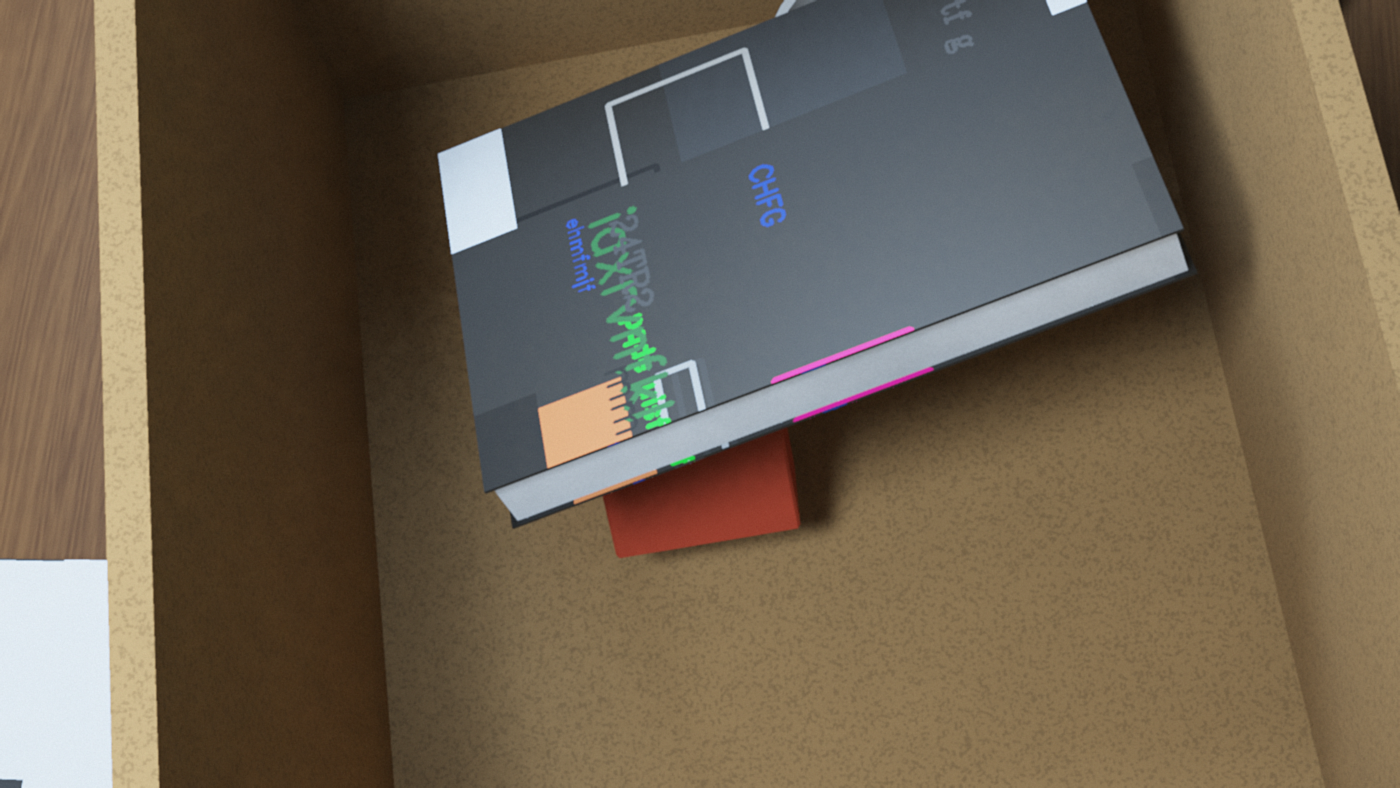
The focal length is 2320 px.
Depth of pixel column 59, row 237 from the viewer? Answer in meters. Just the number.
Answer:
0.823
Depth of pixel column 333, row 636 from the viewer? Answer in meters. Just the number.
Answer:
0.679
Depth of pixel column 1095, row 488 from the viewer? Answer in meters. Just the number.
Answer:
0.731
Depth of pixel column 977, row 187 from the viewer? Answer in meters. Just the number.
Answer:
0.632
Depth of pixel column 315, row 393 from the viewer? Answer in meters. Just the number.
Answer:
0.708
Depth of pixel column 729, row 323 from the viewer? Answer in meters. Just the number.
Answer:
0.636
